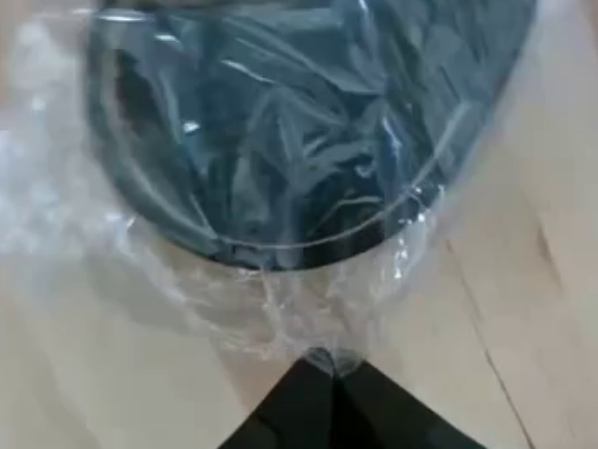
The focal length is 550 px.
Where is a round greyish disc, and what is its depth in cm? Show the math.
Location: (293, 104)
Endpoints: (90, 119), (487, 119)
Size in pixels = 487 - 90 = 397 px
Actual size ~ 9.6 cm
Depth = focal length * actual size / size in pixels = 550 * 9.6 / 397 = 13.3 cm
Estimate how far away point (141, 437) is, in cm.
15.9
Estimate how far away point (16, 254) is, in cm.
14.8
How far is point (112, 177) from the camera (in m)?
0.139
